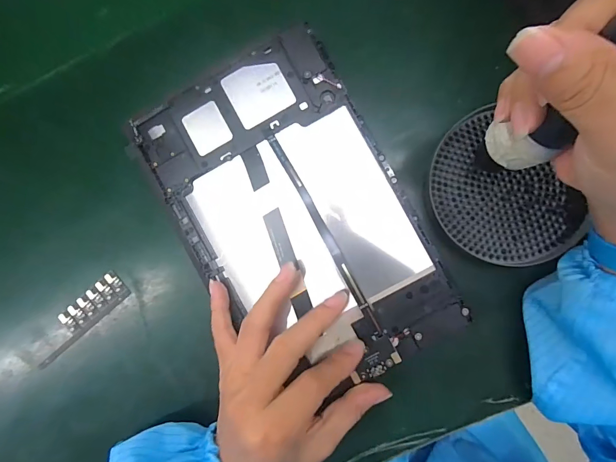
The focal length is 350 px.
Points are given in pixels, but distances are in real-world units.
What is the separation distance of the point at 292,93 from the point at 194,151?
82 millimetres

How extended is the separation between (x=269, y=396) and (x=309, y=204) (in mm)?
121

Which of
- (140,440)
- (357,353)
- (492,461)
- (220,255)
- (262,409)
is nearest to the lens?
(262,409)

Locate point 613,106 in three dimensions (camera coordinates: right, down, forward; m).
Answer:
(0.105, -0.043, 0.119)

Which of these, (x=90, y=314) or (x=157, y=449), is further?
(x=90, y=314)

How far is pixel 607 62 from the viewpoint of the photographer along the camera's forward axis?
0.384ft

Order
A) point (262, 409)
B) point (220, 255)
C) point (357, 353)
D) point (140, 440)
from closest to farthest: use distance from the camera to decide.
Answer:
point (262, 409) < point (357, 353) < point (140, 440) < point (220, 255)

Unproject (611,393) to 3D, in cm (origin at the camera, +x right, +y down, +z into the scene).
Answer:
(17.7, 9.5, 20.3)

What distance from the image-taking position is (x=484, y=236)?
25.5 cm

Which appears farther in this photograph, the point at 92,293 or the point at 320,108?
the point at 92,293

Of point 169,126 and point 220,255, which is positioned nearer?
point 169,126

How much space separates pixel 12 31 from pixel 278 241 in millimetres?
334

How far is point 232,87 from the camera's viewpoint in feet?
0.815

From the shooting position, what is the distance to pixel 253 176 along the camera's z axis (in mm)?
246

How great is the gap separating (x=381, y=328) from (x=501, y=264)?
0.327 feet

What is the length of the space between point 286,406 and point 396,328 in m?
0.091

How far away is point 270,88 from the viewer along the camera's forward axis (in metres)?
0.247

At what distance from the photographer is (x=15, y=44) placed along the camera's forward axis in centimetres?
33.2

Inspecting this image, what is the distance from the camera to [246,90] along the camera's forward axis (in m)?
0.248

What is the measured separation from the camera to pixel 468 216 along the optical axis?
0.256 meters

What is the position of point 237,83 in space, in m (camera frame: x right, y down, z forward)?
(-0.050, -0.105, 0.249)

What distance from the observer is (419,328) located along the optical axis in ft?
0.785

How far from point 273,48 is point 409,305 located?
202mm
